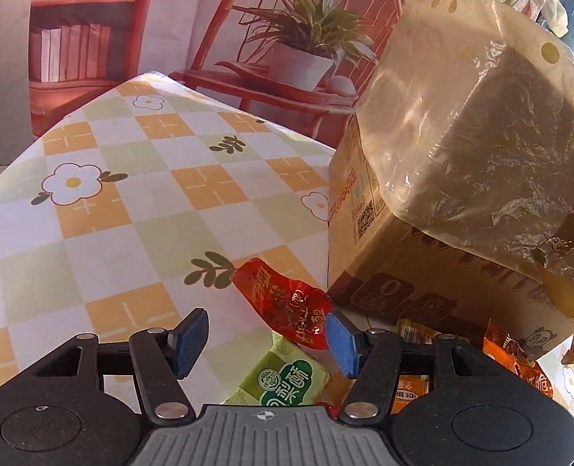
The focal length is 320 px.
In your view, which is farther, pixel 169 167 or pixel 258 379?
pixel 169 167

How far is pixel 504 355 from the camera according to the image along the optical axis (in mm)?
198

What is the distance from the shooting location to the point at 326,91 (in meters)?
0.664

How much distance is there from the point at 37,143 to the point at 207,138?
0.187 m

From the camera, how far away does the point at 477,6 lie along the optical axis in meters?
0.118

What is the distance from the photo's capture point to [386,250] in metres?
0.196

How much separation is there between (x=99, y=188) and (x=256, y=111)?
1.586 ft

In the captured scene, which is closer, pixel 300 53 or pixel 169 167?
pixel 169 167

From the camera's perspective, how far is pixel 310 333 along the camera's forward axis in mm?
209

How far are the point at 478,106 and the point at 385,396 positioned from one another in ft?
0.451

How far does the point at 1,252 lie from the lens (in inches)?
6.21

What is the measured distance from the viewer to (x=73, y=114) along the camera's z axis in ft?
0.947

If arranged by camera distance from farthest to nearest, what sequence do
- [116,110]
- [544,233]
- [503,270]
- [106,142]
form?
1. [116,110]
2. [106,142]
3. [503,270]
4. [544,233]

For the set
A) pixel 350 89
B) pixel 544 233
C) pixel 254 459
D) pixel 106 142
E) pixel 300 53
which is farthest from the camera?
pixel 350 89

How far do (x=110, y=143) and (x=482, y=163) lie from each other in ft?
1.012

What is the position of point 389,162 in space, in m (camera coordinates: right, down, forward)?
(0.065, -0.045, 0.194)

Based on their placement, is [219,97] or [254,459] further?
[219,97]

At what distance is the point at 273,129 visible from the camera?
1.341 feet

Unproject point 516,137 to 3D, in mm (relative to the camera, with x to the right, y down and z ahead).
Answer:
(121, -50, 130)

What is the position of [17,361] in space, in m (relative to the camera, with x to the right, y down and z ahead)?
(-0.150, 0.072, 0.121)

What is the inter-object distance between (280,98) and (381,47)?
262 mm

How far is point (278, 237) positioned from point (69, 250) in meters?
0.166

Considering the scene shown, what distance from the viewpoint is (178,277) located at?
0.208 metres
